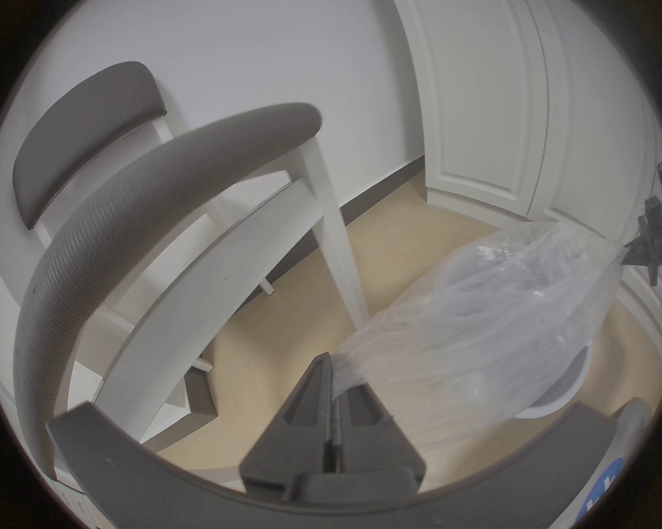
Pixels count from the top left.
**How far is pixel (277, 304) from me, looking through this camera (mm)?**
That's 552 mm.

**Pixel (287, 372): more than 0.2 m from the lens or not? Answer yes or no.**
Yes.

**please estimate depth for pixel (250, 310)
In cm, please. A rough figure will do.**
Roughly 56 cm.

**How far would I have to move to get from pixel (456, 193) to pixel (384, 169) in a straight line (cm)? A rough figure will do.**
Best guess: 35 cm.

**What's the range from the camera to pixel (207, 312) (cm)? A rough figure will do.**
About 9 cm.

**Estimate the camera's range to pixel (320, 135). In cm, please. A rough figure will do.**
51 cm, roughly.

